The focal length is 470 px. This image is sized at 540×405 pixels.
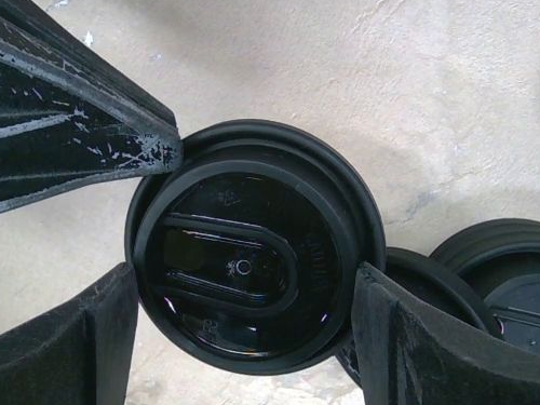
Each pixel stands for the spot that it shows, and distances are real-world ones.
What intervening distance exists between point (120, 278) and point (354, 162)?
14.5cm

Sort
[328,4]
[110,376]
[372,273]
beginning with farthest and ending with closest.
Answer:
[328,4] > [372,273] > [110,376]

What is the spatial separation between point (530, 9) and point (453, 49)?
0.112 feet

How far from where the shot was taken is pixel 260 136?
145 mm

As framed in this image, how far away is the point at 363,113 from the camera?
230 mm

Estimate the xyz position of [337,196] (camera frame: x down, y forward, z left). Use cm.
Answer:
(-0.2, 14.2, -2.0)

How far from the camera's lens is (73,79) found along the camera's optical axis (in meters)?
0.114

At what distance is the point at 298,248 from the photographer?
0.141 meters

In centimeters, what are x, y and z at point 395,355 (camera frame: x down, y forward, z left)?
(3.3, 10.0, -2.7)

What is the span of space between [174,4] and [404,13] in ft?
0.354

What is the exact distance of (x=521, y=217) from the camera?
23.2 centimetres

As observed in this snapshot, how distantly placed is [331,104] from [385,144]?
1.29 inches

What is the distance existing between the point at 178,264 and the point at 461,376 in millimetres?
96

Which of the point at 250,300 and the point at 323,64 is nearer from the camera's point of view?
the point at 250,300

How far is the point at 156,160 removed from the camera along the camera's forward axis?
5.31 inches

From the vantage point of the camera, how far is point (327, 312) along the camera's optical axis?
0.144 m

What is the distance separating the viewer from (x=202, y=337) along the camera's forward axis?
15.1cm

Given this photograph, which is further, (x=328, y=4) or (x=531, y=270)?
(x=328, y=4)

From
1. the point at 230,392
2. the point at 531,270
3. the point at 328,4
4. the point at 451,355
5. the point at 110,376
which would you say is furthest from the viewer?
the point at 230,392

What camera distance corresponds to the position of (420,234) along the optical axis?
0.242 m

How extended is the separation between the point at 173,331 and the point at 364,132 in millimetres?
136

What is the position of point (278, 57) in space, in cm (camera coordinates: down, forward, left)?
(-6.9, 22.9, -0.4)

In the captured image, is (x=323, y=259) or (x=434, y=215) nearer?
(x=323, y=259)
